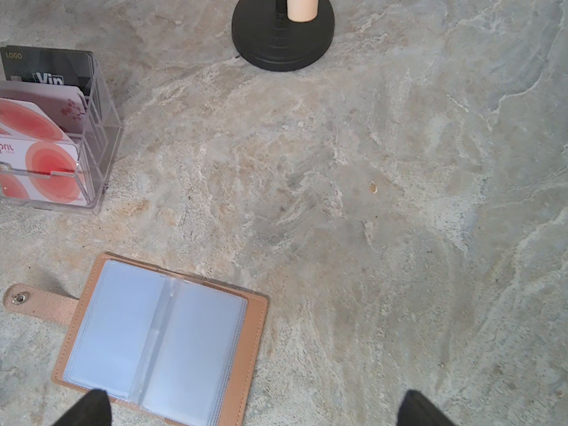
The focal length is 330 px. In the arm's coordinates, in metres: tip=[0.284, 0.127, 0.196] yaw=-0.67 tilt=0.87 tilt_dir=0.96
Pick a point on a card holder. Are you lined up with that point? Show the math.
Card holder: at (159, 348)
Going straight down, the gripper lands at: (265, 380)
Error right in the image ≈ -0.089 m
Error up in the image ≈ 0.022 m
Image right, in the arm's axes = (cos(yaw), sin(yaw)) = (cos(-0.67), sin(-0.67)) = (0.784, -0.621)
Image up, in the arm's axes = (-sin(yaw), cos(yaw)) = (0.621, 0.784)
Move = error right × image right + error up × image up = -0.089 × (0.784, -0.621) + 0.022 × (0.621, 0.784) = (-0.056, 0.073) m
Target = tip + move = (0.284, 0.127) + (-0.056, 0.073) = (0.228, 0.200) m
Distance to move = √((-0.056)² + 0.073²) = 0.092 m
Lined up (within 0.02 m)? 0.092 ≥ 0.02, so no
